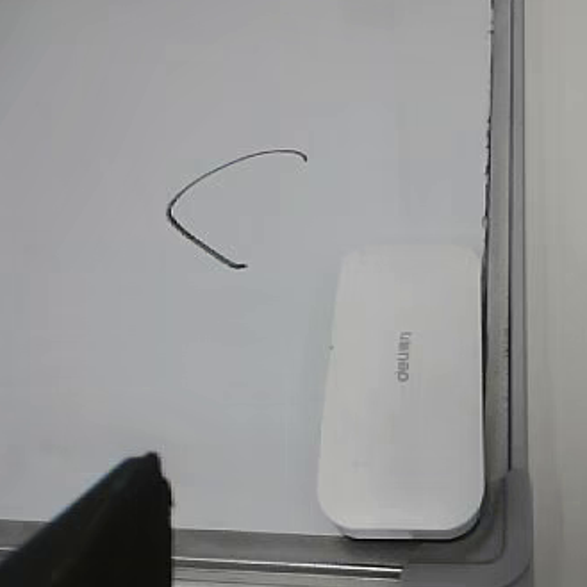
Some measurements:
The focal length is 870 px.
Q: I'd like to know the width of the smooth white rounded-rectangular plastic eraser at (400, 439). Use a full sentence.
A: From the image, the width of the smooth white rounded-rectangular plastic eraser at (400, 439) is estimated at 6.0 cm.
